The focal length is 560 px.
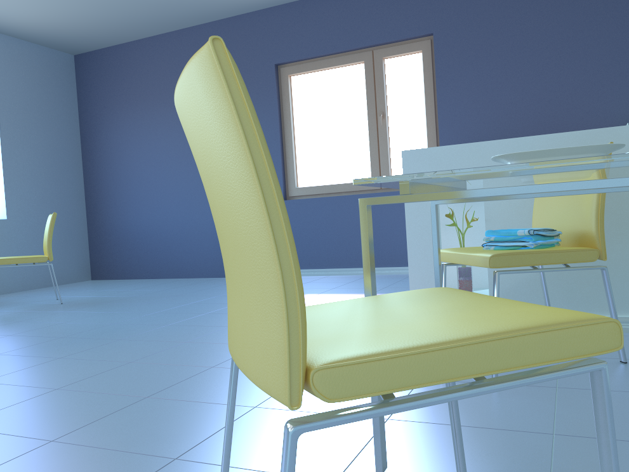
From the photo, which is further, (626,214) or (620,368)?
(626,214)

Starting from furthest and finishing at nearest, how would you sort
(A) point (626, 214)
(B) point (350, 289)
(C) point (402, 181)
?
(B) point (350, 289) > (A) point (626, 214) > (C) point (402, 181)

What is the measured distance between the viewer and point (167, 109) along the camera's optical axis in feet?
18.9

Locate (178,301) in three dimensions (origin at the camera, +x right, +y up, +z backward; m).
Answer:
(-0.97, -0.46, -4.02)

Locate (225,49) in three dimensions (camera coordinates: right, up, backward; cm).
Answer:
(-9, 18, -55)

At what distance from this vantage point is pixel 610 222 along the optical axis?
2.20 m

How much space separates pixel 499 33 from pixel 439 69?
0.52m

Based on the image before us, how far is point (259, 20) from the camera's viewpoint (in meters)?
5.25

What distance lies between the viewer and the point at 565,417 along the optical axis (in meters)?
1.36

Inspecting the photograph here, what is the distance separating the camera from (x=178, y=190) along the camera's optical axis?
5.74m

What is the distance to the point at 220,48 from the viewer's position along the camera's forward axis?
55cm

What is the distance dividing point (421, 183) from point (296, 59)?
4254 mm

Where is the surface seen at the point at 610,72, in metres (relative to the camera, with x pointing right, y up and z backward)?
(2.16, 1.19, -4.09)

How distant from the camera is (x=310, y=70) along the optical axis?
5.12 m

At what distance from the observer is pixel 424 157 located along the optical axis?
248 cm

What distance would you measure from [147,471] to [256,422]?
0.33 m

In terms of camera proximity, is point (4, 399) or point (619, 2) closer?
point (4, 399)

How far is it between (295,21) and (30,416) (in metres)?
4.31

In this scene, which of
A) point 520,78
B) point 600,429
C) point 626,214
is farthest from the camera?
point 520,78

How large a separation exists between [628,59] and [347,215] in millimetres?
2436

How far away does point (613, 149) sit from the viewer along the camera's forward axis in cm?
97

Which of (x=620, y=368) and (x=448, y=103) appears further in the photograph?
(x=448, y=103)

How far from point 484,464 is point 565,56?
3883mm
